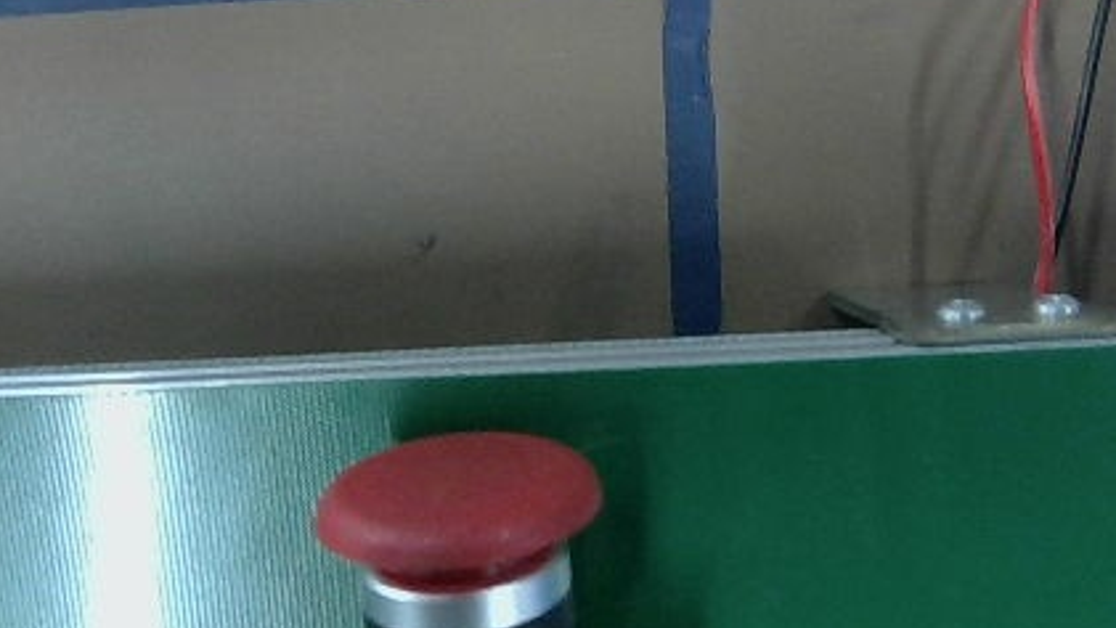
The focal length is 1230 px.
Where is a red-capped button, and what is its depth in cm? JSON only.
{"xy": [446, 512], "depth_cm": 16.6}
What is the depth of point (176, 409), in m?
0.19
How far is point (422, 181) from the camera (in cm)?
25.5
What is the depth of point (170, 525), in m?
0.20
